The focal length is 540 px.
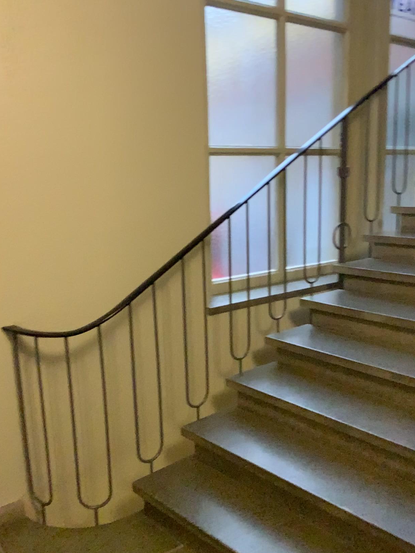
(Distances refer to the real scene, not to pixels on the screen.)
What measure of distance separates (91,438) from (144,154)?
4.73 feet

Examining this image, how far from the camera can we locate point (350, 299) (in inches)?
125

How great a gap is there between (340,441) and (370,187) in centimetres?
227

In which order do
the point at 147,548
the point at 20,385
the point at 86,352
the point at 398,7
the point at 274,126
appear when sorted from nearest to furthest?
the point at 147,548 < the point at 20,385 < the point at 86,352 < the point at 274,126 < the point at 398,7

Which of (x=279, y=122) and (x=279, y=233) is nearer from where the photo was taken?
(x=279, y=233)

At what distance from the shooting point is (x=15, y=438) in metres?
2.47

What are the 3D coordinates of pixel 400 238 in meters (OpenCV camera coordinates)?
(1.26, -0.25, 3.49)

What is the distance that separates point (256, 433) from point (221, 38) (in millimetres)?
2276

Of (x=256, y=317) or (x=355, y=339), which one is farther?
(x=256, y=317)

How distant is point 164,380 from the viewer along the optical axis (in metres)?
2.94

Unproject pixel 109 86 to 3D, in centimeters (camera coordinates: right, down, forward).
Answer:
(-46, -89, 255)

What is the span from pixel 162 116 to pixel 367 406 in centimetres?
173

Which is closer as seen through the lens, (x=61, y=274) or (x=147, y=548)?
(x=147, y=548)

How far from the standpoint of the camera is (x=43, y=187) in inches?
95.1

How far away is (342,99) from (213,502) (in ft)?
9.45

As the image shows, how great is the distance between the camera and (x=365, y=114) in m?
3.93

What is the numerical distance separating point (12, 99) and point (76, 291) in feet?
2.92

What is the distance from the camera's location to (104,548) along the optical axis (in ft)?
7.42

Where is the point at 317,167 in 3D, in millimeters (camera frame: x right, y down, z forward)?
(653, -647, 3192)

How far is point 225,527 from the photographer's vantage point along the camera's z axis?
213cm

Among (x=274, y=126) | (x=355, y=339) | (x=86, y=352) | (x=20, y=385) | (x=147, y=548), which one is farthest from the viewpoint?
(x=274, y=126)

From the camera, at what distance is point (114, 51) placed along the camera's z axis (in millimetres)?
2545

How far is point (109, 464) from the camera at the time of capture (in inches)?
100
